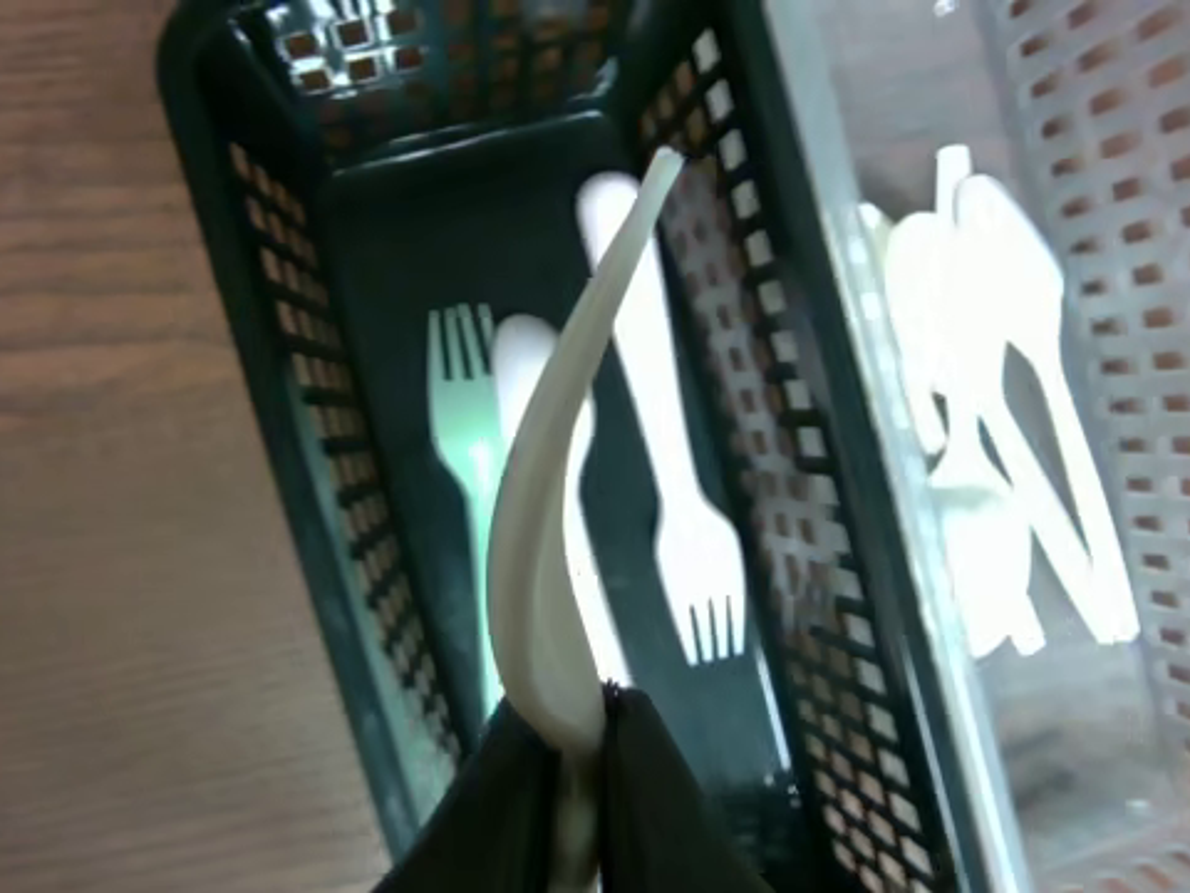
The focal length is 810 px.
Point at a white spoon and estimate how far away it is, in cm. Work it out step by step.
Pixel: (1030, 288)
Opposite edges: (987, 177), (1138, 632)
Span in pixels = √((1138 - 987)² + (632 - 177)²) = 479 px
Real span ≈ 16.8 cm
Distance from the camera = focal length · real span / span in pixels = 810 · 16.8 / 479 = 28.4 cm
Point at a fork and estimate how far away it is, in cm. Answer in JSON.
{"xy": [462, 388], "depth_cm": 24.8}
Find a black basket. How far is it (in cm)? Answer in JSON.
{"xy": [395, 135], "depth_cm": 23.8}
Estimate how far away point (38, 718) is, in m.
0.244
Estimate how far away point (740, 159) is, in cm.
19.1
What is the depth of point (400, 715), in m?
0.183
